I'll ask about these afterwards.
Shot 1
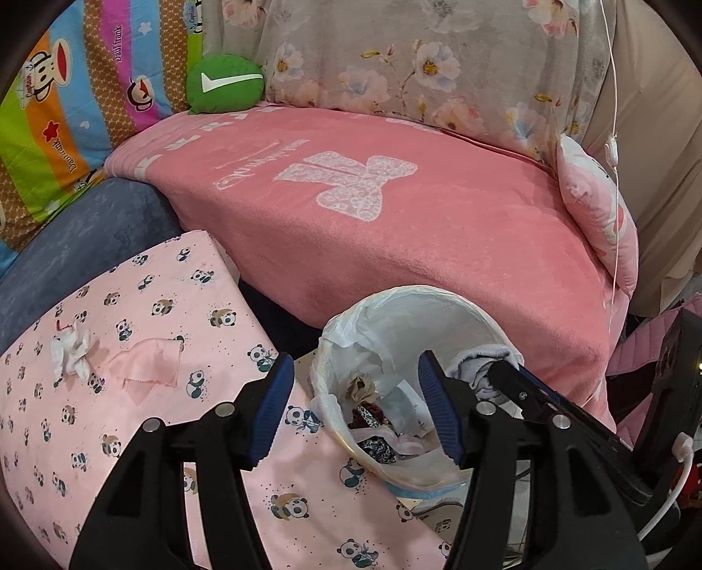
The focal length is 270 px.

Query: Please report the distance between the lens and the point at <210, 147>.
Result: 22.0 in
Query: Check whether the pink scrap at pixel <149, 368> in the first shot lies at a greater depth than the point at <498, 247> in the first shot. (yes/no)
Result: no
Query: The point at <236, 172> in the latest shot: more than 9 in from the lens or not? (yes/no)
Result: yes
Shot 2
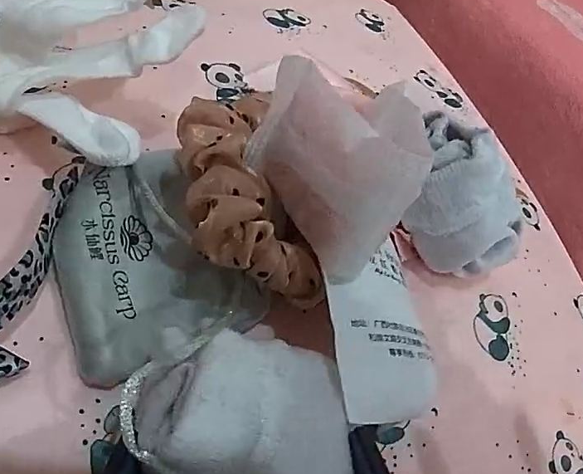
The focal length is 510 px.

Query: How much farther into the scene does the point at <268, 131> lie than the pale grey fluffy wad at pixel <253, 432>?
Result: 1.4 in
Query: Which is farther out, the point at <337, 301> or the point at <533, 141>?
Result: the point at <533, 141>
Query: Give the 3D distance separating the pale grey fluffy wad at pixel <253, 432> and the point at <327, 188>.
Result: 2.3 in
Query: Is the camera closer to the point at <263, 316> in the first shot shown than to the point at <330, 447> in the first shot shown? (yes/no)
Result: no
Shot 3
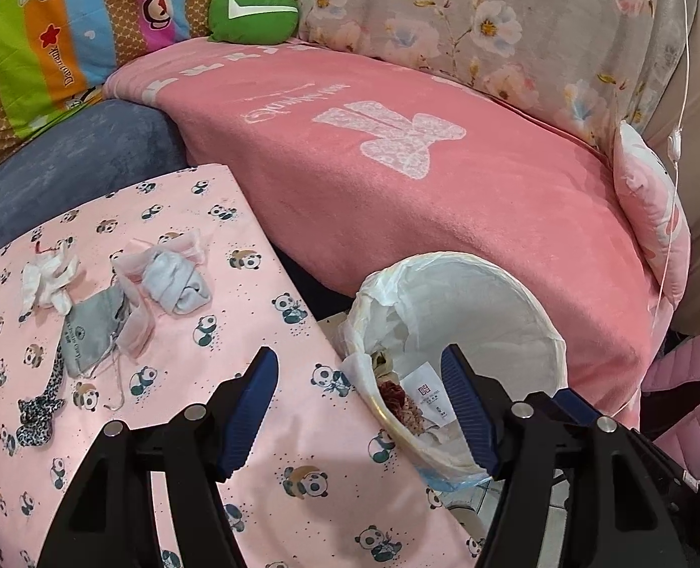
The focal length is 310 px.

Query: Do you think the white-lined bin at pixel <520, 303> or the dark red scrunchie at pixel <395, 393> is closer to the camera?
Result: the white-lined bin
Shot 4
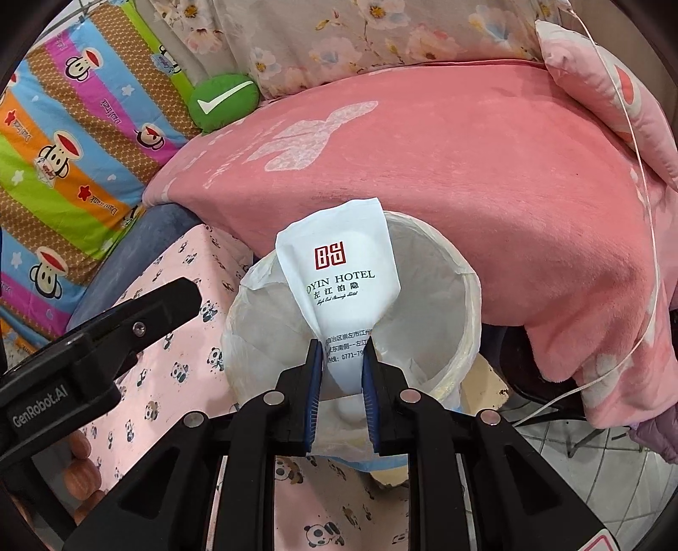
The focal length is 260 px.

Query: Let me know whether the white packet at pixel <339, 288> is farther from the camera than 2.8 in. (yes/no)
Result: yes
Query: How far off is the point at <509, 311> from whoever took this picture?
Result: 11.3 in
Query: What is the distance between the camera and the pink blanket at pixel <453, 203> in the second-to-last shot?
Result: 14.8 in
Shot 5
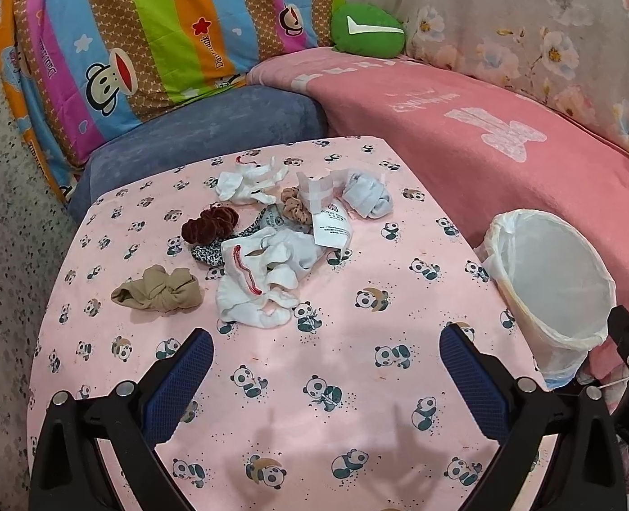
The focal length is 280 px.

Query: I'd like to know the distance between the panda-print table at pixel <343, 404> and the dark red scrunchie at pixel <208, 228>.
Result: 9.7 in
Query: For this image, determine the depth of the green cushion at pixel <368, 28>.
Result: 35.9 in
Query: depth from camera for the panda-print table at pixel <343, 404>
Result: 8.6 in
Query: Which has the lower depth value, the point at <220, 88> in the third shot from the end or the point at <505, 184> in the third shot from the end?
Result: the point at <505, 184> in the third shot from the end
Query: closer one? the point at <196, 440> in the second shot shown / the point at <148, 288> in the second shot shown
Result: the point at <196, 440> in the second shot shown
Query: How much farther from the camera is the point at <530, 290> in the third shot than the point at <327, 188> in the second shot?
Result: 8.8 in
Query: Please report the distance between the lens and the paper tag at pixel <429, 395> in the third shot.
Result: 18.4 in
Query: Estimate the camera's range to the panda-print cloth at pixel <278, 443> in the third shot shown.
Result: 8.5 in
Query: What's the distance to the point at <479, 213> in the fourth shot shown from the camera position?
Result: 8.6 in
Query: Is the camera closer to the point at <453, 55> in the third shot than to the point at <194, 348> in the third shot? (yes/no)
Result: no
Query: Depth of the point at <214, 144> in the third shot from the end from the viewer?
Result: 19.7 in
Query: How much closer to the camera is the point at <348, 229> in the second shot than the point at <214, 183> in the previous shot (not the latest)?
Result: 14.3 in
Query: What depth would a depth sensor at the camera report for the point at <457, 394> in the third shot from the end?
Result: 4.1 in
